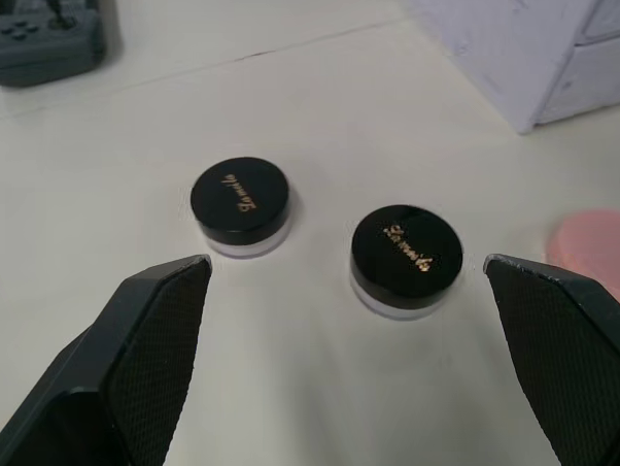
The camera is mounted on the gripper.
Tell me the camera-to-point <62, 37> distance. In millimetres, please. Somewhere near 281mm.
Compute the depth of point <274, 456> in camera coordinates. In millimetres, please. The depth is 160mm.
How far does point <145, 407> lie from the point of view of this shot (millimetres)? Its depth is about 65mm.
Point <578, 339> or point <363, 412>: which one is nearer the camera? Point <578, 339>.
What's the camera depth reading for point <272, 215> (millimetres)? That's 196mm.
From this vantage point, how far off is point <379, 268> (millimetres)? I'd say 178mm.
